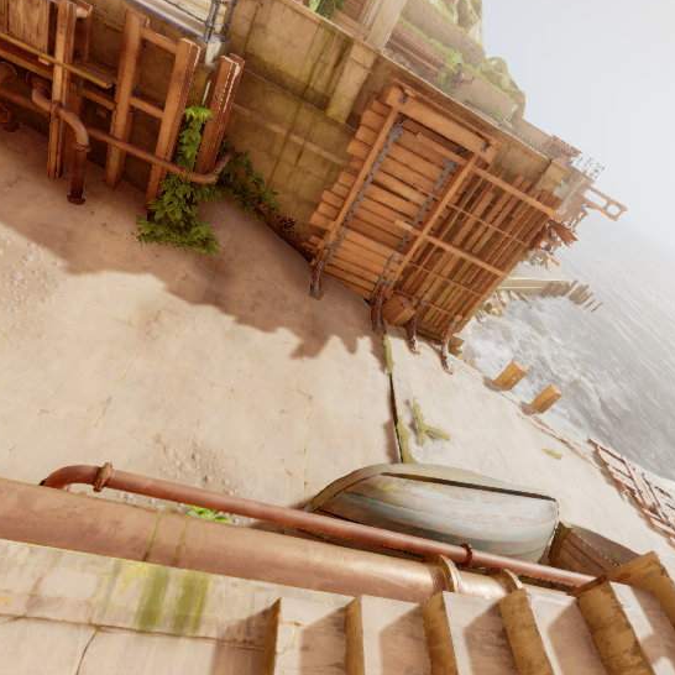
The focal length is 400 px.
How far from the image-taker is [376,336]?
9868mm

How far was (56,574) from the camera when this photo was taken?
237 centimetres

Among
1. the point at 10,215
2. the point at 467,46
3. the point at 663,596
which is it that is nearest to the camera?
the point at 663,596

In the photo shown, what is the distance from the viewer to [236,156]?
878cm

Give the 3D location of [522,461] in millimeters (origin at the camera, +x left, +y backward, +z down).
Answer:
(-4746, -10201, 3156)

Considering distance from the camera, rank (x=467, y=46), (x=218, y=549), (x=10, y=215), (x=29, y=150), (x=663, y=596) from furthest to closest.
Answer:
(x=467, y=46) → (x=29, y=150) → (x=10, y=215) → (x=218, y=549) → (x=663, y=596)

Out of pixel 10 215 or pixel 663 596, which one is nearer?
pixel 663 596

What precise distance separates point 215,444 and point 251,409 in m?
0.85

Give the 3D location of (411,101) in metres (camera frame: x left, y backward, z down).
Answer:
(-1.48, -7.67, -4.72)

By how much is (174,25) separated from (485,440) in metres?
10.2

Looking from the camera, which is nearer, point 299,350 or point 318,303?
point 299,350

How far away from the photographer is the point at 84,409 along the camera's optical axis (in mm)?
4927

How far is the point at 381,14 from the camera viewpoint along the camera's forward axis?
16.5 metres

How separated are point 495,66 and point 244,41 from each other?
34.3 metres

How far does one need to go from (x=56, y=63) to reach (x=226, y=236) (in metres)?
3.73

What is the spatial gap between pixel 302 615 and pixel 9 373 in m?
4.38

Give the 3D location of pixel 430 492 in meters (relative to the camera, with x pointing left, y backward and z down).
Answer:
(-1.29, -5.49, 2.11)

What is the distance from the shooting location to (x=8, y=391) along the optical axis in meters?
4.58

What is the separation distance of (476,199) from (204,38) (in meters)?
6.56

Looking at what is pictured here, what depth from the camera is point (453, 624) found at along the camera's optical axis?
253 centimetres

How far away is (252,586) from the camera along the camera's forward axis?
9.17ft

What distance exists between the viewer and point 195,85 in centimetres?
635

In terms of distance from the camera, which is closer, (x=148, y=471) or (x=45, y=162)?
(x=148, y=471)
